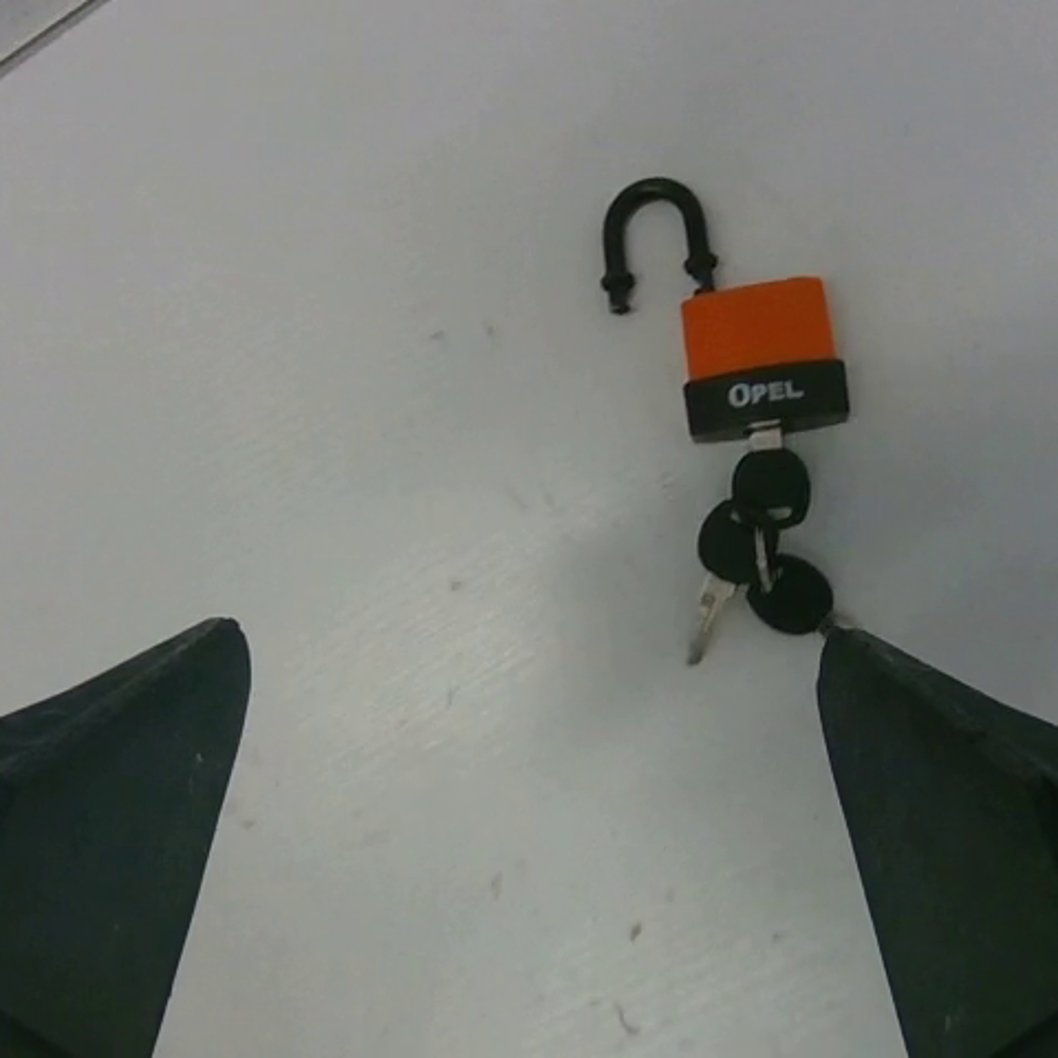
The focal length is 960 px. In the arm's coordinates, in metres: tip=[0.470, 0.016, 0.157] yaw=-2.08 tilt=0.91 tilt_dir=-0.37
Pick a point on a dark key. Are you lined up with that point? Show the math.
Dark key: at (794, 605)
Spot straight below the gripper: (622, 599)
Offset right in the image ≈ 0.052 m
Offset up in the image ≈ -0.001 m
Image right, in the arm's axes = (cos(yaw), sin(yaw)) = (cos(-2.08), sin(-2.08)) = (-0.487, -0.873)
Image up, in the arm's axes = (-sin(yaw), cos(yaw)) = (0.873, -0.487)
Move = offset right * image right + offset up * image up = 0.052 * (-0.487, -0.873) + (-0.001) * (0.873, -0.487) = (-0.026, -0.045) m
Goal = tip + move = (0.470, 0.016) + (-0.026, -0.045) = (0.444, -0.029) m
Distance to move = sqrt((-0.026)^2 + (-0.045)^2) = 0.052 m
Lined up (within 0.02 m)? 0.052 >= 0.02, so no
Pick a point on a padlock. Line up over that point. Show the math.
Padlock: at (768, 384)
Spot straight below the gripper: (622, 599)
Offset right in the image ≈ 0.044 m
Offset up in the image ≈ 0.061 m
Image right, in the arm's axes = (cos(yaw), sin(yaw)) = (cos(-2.08), sin(-2.08)) = (-0.487, -0.873)
Image up, in the arm's axes = (-sin(yaw), cos(yaw)) = (0.873, -0.487)
Move = offset right * image right + offset up * image up = 0.044 * (-0.487, -0.873) + 0.061 * (0.873, -0.487) = (0.032, -0.068) m
Goal = tip + move = (0.470, 0.016) + (0.032, -0.068) = (0.502, -0.052) m
Distance to move = sqrt(0.032^2 + (-0.068)^2) = 0.075 m
Lined up to begin with (within 0.02 m)? 0.075 >= 0.02, so no
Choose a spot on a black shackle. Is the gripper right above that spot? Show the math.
Black shackle: at (657, 188)
Spot straight below the gripper: (622, 599)
Offset right in the image ≈ 0.012 m
Offset up in the image ≈ 0.126 m
Image right, in the arm's axes = (cos(yaw), sin(yaw)) = (cos(-2.08), sin(-2.08)) = (-0.487, -0.873)
Image up, in the arm's axes = (-sin(yaw), cos(yaw)) = (0.873, -0.487)
Move = offset right * image right + offset up * image up = 0.012 * (-0.487, -0.873) + 0.126 * (0.873, -0.487) = (0.104, -0.072) m
Goal = tip + move = (0.470, 0.016) + (0.104, -0.072) = (0.574, -0.056) m
Distance to move = sqrt(0.104^2 + (-0.072)^2) = 0.126 m
Lined up (within 0.02 m)? 0.126 >= 0.02, so no
